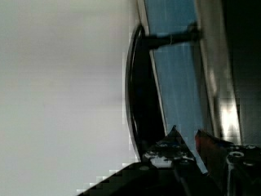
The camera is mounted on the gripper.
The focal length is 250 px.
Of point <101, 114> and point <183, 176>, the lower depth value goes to point <183, 176>.
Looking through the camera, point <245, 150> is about 12.9 cm away.
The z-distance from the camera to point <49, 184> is 38.9 cm.
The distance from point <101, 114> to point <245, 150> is 28.2 cm.
